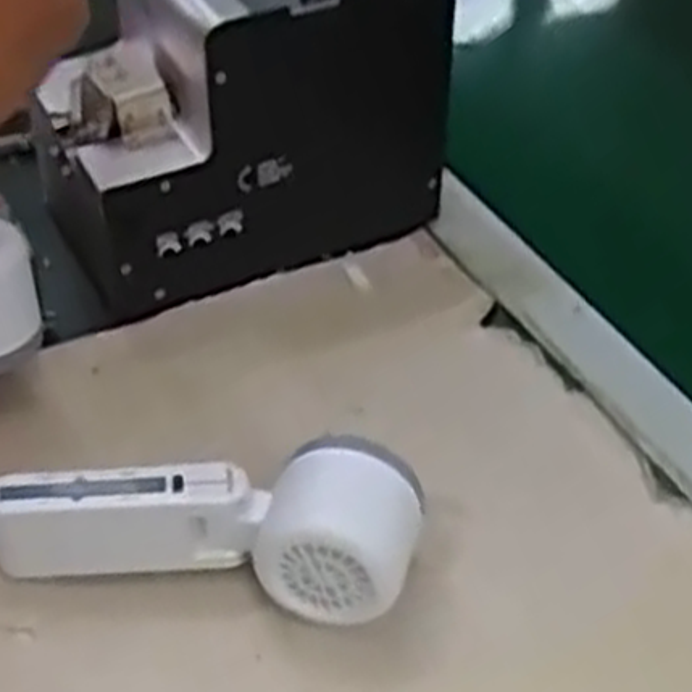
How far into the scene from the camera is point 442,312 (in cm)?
62.9

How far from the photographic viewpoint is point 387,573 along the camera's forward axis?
1.557ft

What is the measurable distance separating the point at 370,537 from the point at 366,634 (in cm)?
4.8

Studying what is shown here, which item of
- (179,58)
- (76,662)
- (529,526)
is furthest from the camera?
(179,58)

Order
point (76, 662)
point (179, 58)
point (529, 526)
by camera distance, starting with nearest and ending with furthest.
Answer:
point (76, 662), point (529, 526), point (179, 58)

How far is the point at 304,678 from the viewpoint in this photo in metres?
0.47

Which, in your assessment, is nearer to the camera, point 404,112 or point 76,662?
point 76,662

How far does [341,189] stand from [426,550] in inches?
7.71

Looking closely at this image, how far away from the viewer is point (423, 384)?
0.60 metres

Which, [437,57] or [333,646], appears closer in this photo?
[333,646]

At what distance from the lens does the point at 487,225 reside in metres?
0.67

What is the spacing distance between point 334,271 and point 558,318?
115mm

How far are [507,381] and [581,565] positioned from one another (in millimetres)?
108

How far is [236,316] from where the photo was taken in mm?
628

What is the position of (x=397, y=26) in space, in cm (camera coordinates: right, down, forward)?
(2.2, -14.0, 57.9)

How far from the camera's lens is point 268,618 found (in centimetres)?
49.4

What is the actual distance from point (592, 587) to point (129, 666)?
186 millimetres

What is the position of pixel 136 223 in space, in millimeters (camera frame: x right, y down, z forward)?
(-96, -56, 585)

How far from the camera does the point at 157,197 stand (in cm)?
58.2

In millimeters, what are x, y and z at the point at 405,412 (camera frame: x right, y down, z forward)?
(28, 31, 589)

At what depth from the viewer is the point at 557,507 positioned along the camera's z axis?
1.763ft

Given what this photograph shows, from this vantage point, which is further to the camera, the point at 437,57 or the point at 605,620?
the point at 437,57

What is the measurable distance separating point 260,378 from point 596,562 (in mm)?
184
